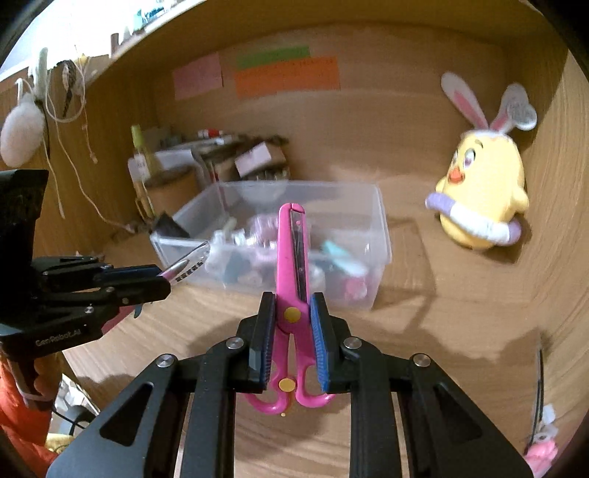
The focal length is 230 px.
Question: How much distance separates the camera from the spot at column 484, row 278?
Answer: The camera is 0.220 meters from the spot at column 484, row 278.

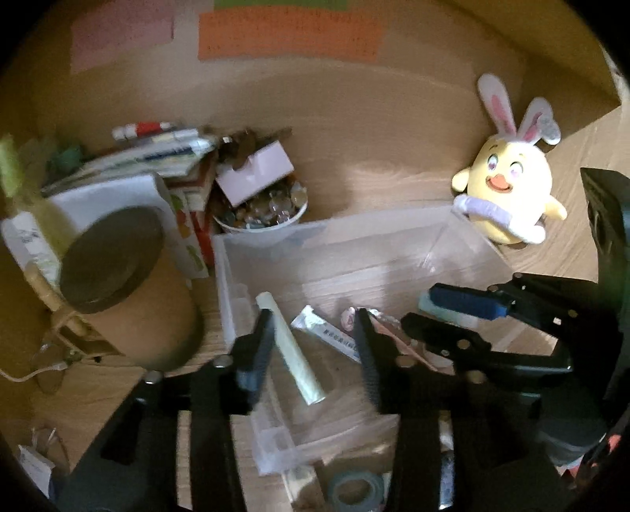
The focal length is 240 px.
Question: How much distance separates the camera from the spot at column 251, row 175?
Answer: The camera is 0.218 meters from the spot at column 251, row 175.

